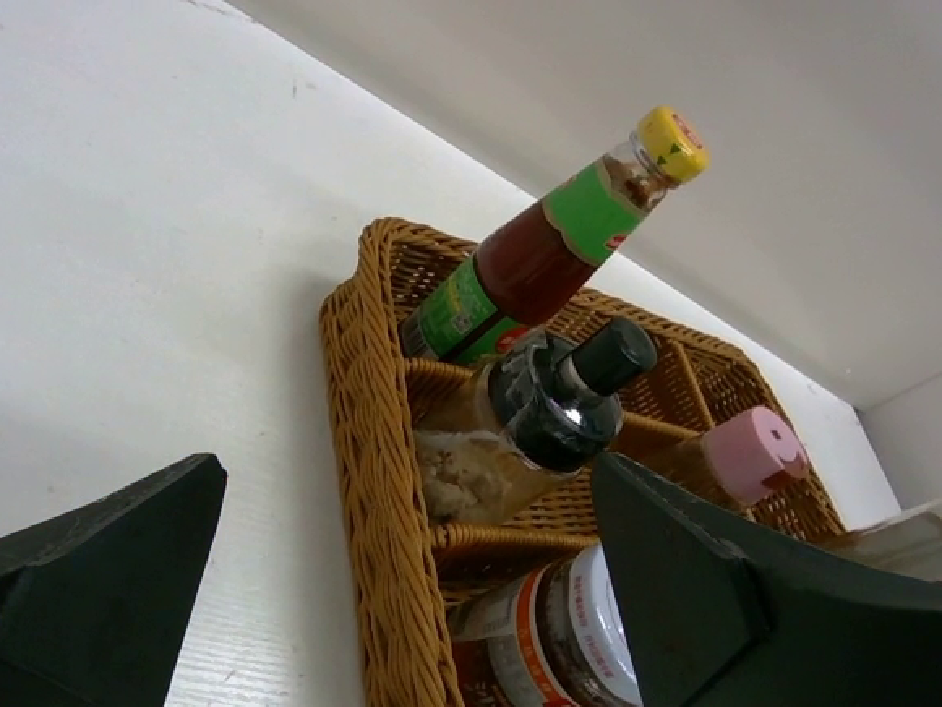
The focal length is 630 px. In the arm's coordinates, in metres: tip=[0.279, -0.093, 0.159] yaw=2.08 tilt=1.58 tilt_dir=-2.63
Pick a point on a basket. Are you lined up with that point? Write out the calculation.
Basket: pixel (415, 568)
Spot straight below the gripper: (200, 644)
Error right in the picture: about 0.057 m
Error up in the picture: about 0.021 m
Picture right, in the arm's axes = (cos(yaw), sin(yaw)) = (cos(2.08), sin(2.08)) = (-0.487, 0.873)
Picture up, in the arm's axes = (-sin(yaw), cos(yaw)) = (-0.873, -0.487)
Move = error right * picture right + error up * picture up = 0.057 * (-0.487, 0.873) + 0.021 * (-0.873, -0.487) = (-0.046, 0.040) m
New position = tip + move = (0.279, -0.093) + (-0.046, 0.040) = (0.233, -0.053) m
Distance to move = sqrt((-0.046)^2 + 0.040^2) = 0.061 m
Lined up (within 0.02 m)? 0.061 >= 0.02, so no
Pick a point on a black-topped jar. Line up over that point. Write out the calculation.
Black-topped jar: pixel (530, 417)
Spot straight below the gripper: (200, 644)
Error right in the picture: about 0.079 m
Error up in the picture: about 0.072 m
Picture right, in the arm's axes = (cos(yaw), sin(yaw)) = (cos(2.08), sin(2.08)) = (-0.487, 0.873)
Picture up, in the arm's axes = (-sin(yaw), cos(yaw)) = (-0.873, -0.487)
Move = error right * picture right + error up * picture up = 0.079 * (-0.487, 0.873) + 0.072 * (-0.873, -0.487) = (-0.101, 0.034) m
New position = tip + move = (0.279, -0.093) + (-0.101, 0.034) = (0.178, -0.059) m
Distance to move = sqrt((-0.101)^2 + 0.034^2) = 0.107 m
Lined up before the move (within 0.02 m)? 0.107 >= 0.02, so no
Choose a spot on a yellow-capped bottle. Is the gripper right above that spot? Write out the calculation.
Yellow-capped bottle: pixel (539, 258)
Spot straight below the gripper: (200, 644)
Error right in the picture: about 0.080 m
Error up in the picture: about 0.153 m
Picture right, in the arm's axes = (cos(yaw), sin(yaw)) = (cos(2.08), sin(2.08)) = (-0.487, 0.873)
Picture up, in the arm's axes = (-sin(yaw), cos(yaw)) = (-0.873, -0.487)
Move = error right * picture right + error up * picture up = 0.080 * (-0.487, 0.873) + 0.153 * (-0.873, -0.487) = (-0.173, -0.005) m
New position = tip + move = (0.279, -0.093) + (-0.173, -0.005) = (0.106, -0.098) m
Distance to move = sqrt((-0.173)^2 + (-0.005)^2) = 0.173 m
Lined up (within 0.02 m)? 0.173 >= 0.02, so no
